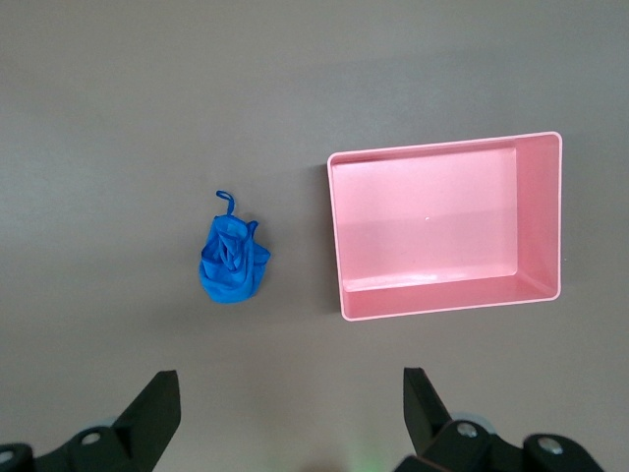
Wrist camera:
(1) Distance between the point at 335,269 and the point at 566,197 please
Report lengths in millimetres.
Solution: My estimate is 398 mm.
(2) Between the point at 298,419 and the point at 454,25, what's closest to the camera?
Solution: It's the point at 454,25.
(3) Estimate the camera's range to the point at 461,171. Report lengths in millimetres.
Solution: Looks like 610 mm.
(4) In this picture, how far from the camera is the point at 335,269 in millimetres?
Solution: It's about 639 mm away.
(5) From the viewpoint of this shot, is the point at 566,197 under 1200 mm away? Write 1 for yes and 0 for no.
Solution: 1
